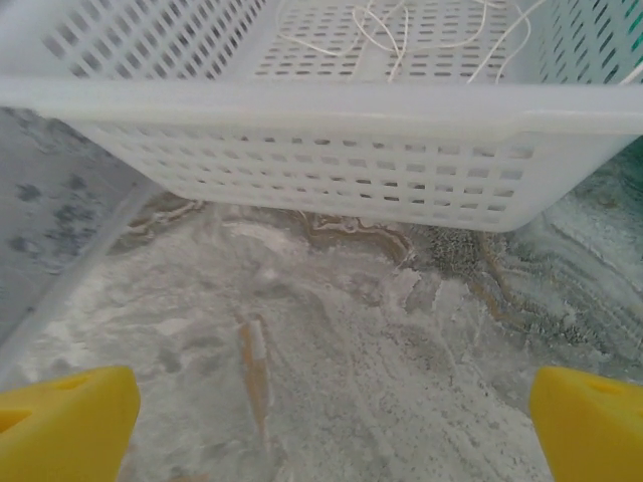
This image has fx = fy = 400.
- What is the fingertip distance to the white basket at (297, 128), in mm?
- 66 millimeters
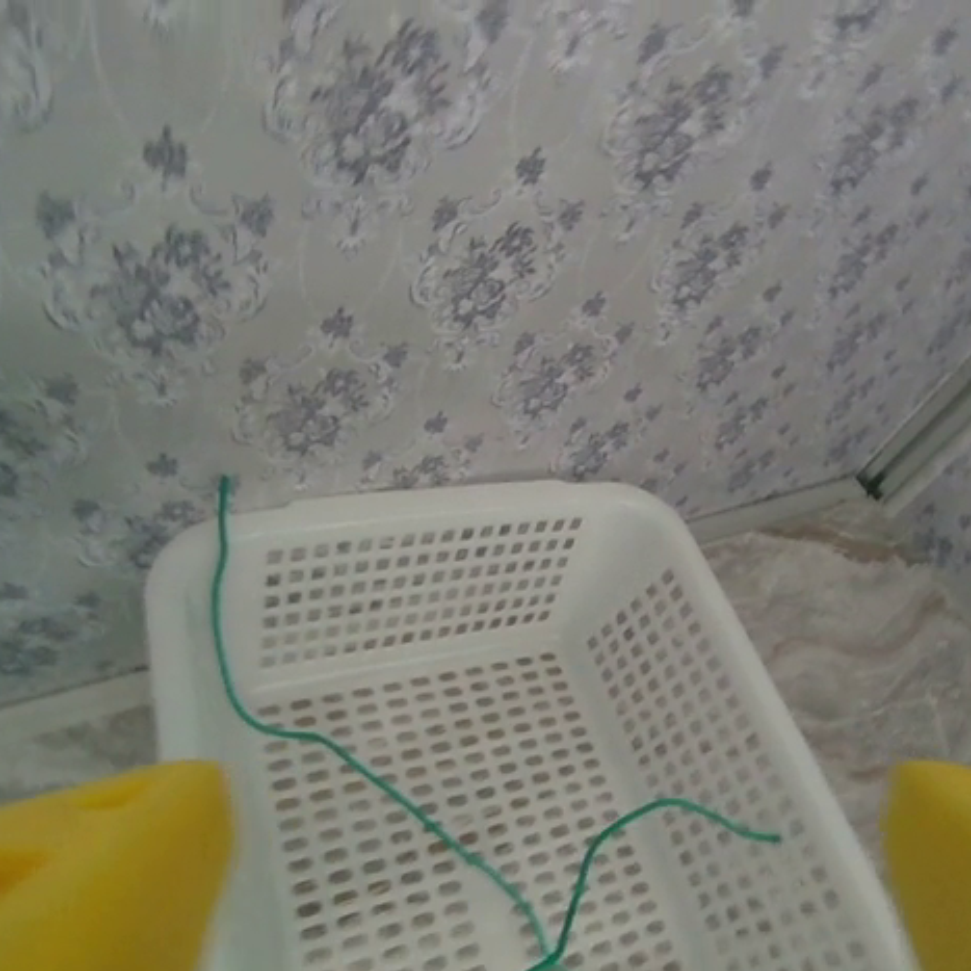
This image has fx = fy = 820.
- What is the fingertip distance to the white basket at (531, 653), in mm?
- 387 millimeters
